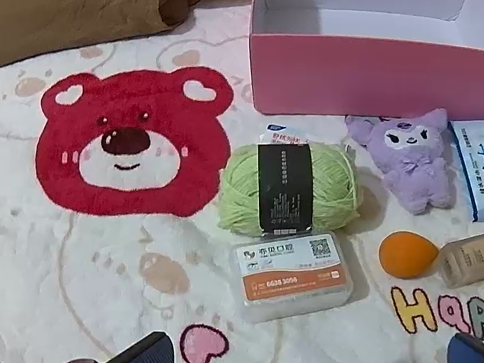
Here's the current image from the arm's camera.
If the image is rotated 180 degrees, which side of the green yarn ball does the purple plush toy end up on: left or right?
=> left
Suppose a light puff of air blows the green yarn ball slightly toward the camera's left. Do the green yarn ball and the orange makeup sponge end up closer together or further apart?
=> further apart
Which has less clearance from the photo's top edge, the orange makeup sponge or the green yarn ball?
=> the green yarn ball
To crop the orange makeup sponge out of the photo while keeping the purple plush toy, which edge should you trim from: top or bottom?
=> bottom
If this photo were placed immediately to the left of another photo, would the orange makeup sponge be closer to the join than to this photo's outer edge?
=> yes
